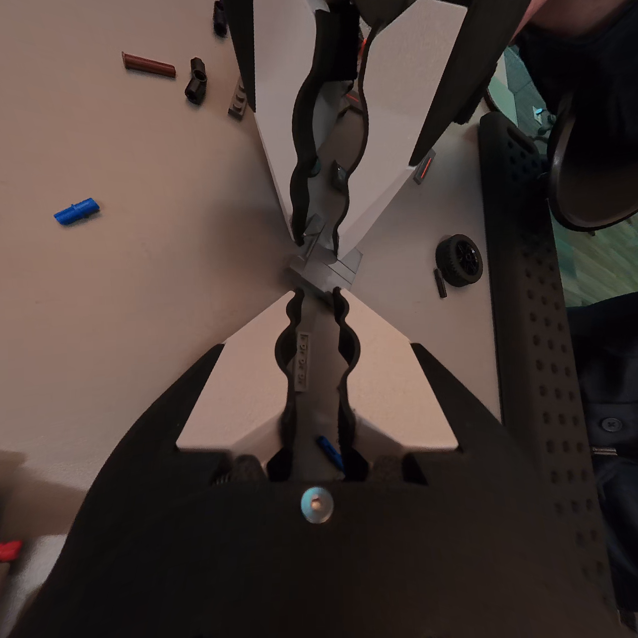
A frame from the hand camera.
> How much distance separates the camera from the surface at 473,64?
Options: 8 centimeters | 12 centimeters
8 centimeters
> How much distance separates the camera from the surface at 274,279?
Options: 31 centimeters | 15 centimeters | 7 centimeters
15 centimeters
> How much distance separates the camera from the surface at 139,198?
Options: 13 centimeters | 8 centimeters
13 centimeters
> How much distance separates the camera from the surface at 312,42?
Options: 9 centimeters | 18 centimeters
9 centimeters
